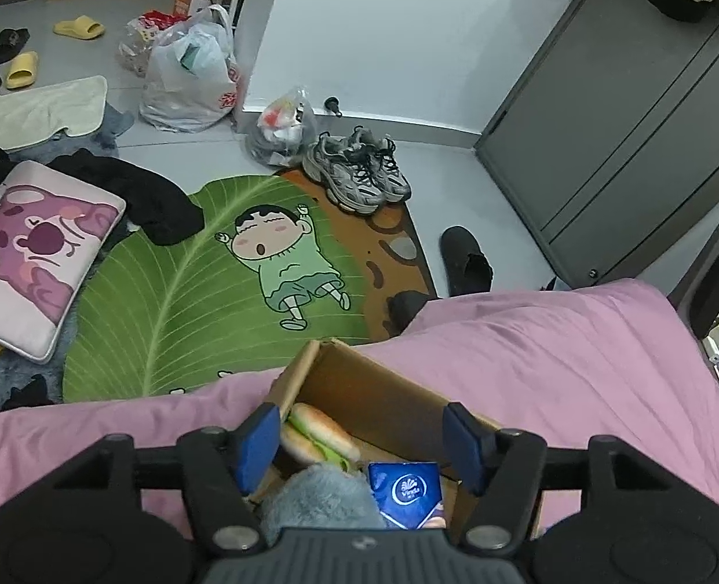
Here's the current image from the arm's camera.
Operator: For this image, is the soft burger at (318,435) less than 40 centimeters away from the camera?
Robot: yes
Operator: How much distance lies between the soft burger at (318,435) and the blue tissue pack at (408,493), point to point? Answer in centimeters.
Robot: They're about 7.9 centimeters apart.
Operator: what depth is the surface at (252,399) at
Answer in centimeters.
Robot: 26.3 centimeters, roughly.
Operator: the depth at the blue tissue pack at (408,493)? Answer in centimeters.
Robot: That's 24.2 centimeters.
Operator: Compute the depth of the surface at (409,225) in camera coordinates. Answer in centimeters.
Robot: Approximately 111.5 centimeters.
